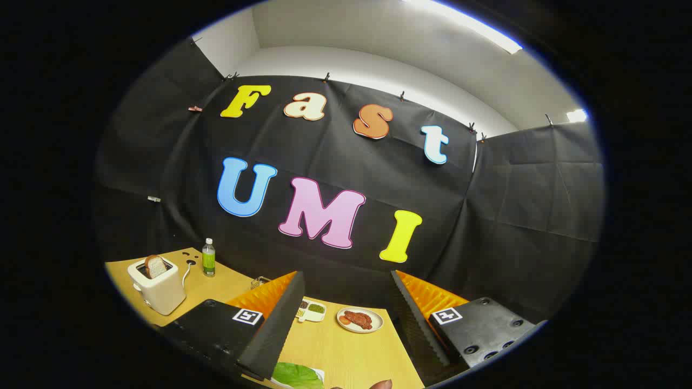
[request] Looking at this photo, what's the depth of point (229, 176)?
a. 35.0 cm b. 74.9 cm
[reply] b
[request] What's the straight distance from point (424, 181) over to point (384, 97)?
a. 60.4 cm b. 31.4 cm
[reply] a
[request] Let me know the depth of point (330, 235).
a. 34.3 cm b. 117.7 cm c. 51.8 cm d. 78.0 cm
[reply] d
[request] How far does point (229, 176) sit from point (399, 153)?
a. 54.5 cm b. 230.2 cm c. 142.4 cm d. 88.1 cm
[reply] d
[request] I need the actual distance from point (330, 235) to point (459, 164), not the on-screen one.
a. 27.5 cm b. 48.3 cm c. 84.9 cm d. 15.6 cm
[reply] c
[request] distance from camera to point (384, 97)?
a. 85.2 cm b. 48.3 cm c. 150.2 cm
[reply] a
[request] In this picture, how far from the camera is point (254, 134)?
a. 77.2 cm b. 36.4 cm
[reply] a
